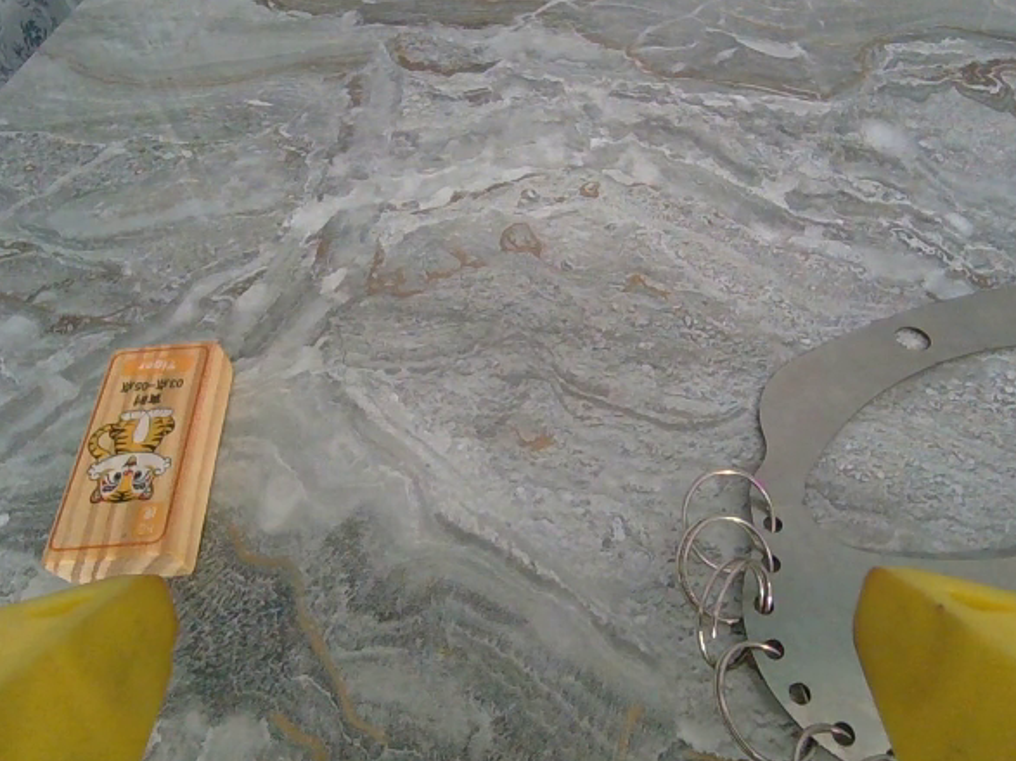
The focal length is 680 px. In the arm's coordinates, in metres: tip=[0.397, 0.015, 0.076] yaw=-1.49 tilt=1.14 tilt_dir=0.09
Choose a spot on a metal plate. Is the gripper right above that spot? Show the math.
Metal plate: pixel (824, 388)
Spot straight below the gripper: (519, 711)
Error right in the picture ≈ 0.082 m
Error up in the picture ≈ 0.076 m
Picture right, in the arm's axes = (cos(yaw), sin(yaw)) = (cos(-1.49), sin(-1.49)) = (0.081, -0.997)
Picture up, in the arm's axes = (-sin(yaw), cos(yaw)) = (0.997, 0.081)
Move = error right × picture right + error up × picture up = 0.082 × (0.081, -0.997) + 0.076 × (0.997, 0.081) = (0.082, -0.076) m
New position = tip + move = (0.397, 0.015) + (0.082, -0.076) = (0.479, -0.061) m
Length of the move = √(0.082² + (-0.076)²) = 0.112 m
Lined up (within 0.02 m)? 0.112 ≥ 0.02, so no
